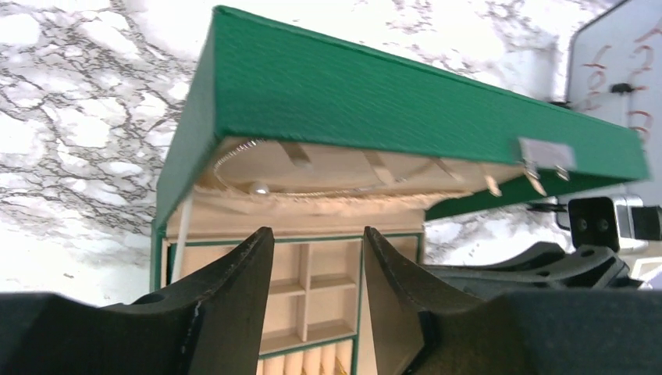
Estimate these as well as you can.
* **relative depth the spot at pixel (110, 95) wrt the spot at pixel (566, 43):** -0.315 m
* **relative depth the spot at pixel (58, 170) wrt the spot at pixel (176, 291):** 0.147 m
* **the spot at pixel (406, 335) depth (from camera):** 0.069 m
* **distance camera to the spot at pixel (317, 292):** 0.278 m
